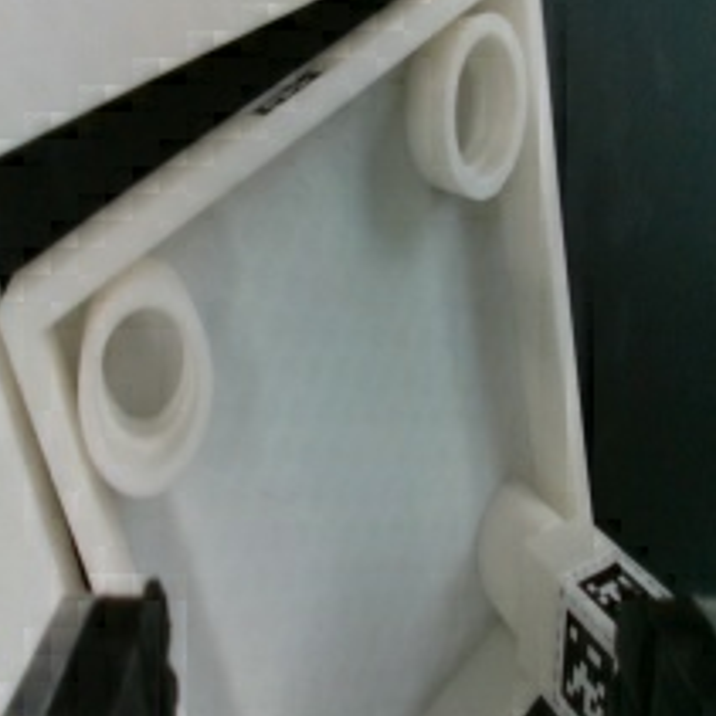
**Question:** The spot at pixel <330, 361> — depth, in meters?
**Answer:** Its depth is about 0.193 m.

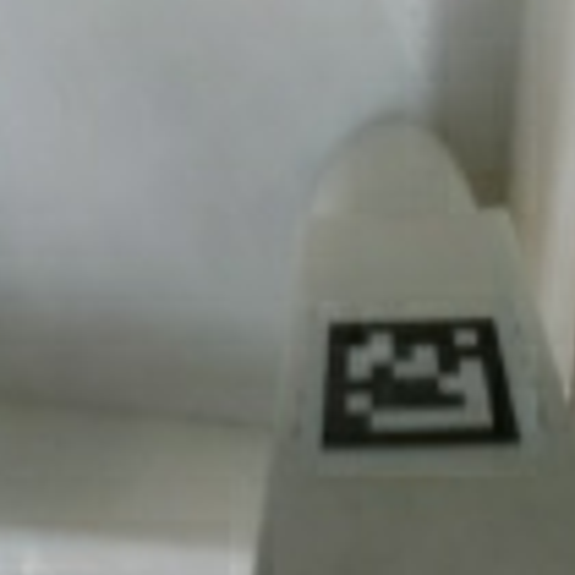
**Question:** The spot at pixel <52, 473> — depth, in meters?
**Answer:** Its depth is about 0.152 m.

